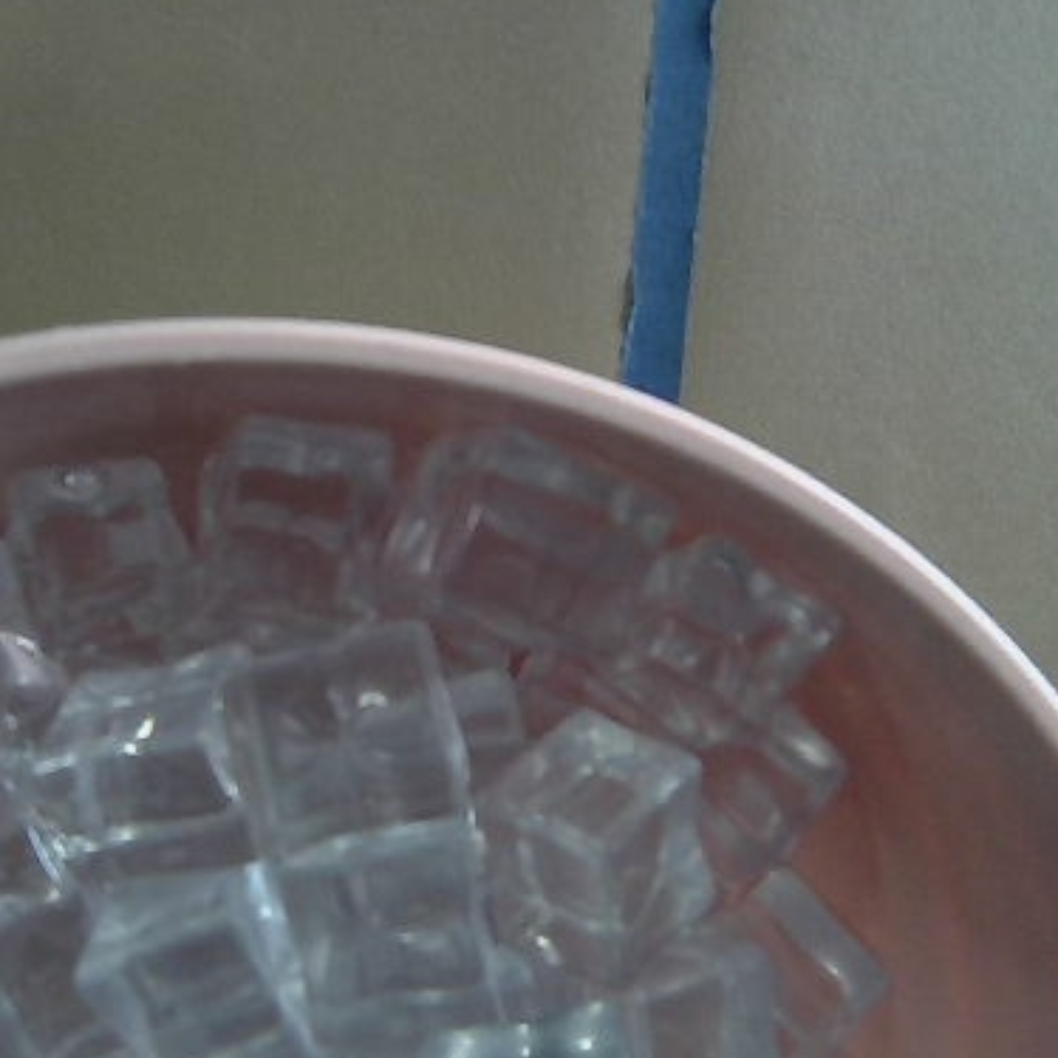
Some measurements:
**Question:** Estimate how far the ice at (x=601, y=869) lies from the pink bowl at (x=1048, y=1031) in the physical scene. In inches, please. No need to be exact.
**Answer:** ~2 in

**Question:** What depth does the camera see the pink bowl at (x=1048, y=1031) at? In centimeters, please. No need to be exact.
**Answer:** ~15 cm

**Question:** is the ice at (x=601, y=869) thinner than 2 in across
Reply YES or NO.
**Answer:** YES

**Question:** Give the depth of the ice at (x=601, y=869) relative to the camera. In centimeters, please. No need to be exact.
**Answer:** ~16 cm

